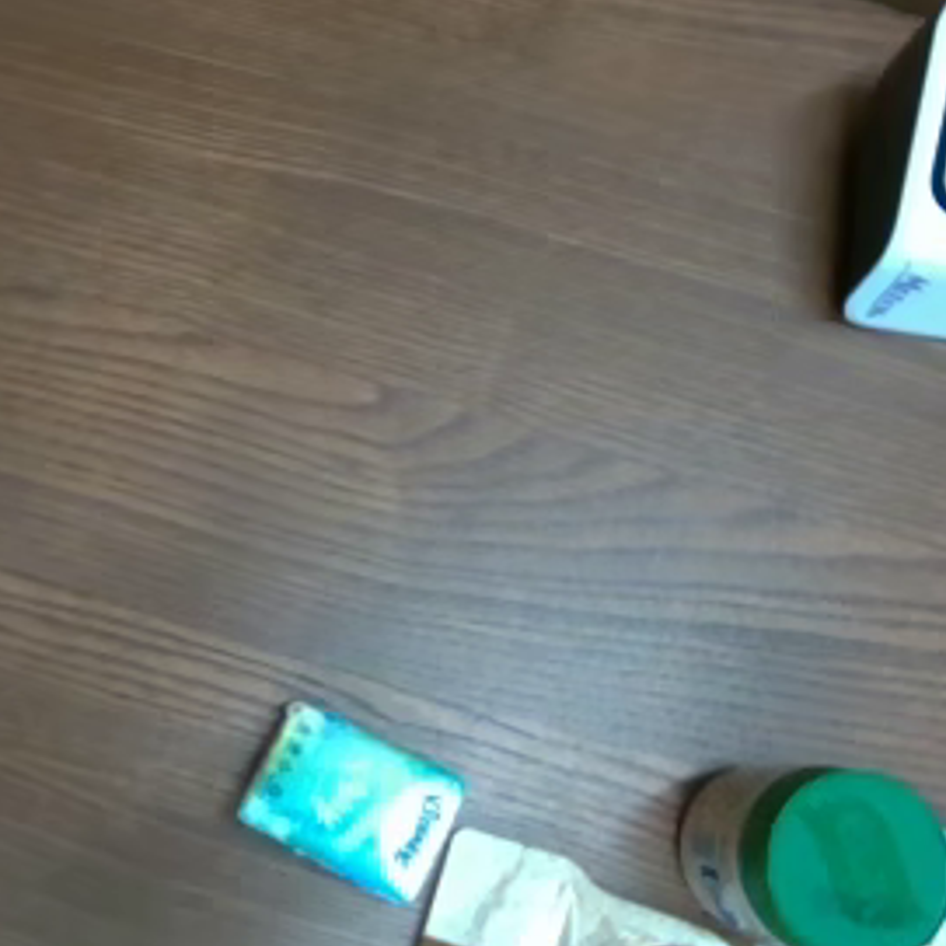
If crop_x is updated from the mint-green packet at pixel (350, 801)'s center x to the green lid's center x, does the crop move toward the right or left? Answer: right
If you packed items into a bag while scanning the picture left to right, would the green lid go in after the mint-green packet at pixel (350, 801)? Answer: yes
